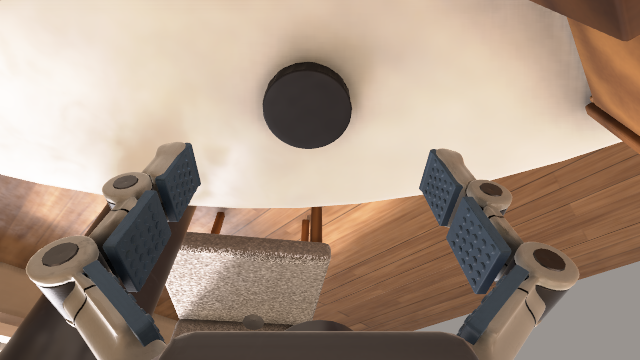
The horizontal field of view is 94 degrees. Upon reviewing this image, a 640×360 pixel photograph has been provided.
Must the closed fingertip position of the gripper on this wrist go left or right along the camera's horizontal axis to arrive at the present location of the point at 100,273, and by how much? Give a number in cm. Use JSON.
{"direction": "left", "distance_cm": 5.2}

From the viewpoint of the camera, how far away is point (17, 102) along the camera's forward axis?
20.9 cm

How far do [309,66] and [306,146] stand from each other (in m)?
0.058

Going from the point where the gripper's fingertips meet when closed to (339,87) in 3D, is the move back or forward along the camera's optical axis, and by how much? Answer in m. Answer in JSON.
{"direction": "forward", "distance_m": 0.049}

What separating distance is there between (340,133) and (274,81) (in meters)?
0.058

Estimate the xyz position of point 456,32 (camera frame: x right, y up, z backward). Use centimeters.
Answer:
(8.2, 8.9, -18.0)

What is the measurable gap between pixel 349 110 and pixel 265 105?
5.6cm

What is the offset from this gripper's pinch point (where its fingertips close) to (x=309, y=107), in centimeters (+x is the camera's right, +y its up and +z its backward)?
(-0.3, 4.2, -5.9)

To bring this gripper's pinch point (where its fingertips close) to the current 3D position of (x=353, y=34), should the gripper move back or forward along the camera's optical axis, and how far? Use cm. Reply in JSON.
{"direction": "forward", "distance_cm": 4.0}

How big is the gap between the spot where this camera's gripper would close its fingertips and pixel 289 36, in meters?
0.091

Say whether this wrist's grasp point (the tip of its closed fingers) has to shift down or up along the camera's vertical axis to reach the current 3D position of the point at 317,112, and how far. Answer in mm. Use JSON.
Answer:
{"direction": "up", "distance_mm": 39}

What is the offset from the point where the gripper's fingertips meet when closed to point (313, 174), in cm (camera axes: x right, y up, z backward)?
(-0.2, -0.2, -11.6)

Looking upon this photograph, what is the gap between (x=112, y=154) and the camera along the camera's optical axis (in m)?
0.241

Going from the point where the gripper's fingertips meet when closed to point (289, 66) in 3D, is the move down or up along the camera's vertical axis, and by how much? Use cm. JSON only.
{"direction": "up", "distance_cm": 6.6}

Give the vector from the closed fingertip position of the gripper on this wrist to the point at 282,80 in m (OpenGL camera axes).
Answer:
(-0.020, 0.055, -0.046)

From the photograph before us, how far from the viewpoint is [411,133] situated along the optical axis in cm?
22.8

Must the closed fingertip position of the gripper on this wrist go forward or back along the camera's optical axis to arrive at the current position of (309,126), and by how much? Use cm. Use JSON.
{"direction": "forward", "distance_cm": 6.9}

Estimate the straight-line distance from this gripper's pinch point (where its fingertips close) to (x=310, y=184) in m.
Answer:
0.125

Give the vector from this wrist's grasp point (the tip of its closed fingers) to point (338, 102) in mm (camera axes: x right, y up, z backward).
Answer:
(16, 44, -56)

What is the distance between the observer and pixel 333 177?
0.848 ft
